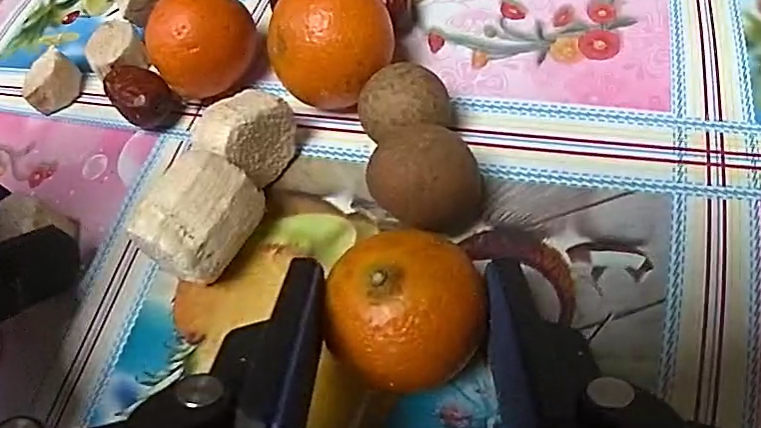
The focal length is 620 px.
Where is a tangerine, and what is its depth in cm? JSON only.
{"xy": [403, 296], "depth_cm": 10.3}
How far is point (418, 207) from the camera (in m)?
0.126
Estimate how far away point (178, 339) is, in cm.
13.3
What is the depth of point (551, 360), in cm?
8.4
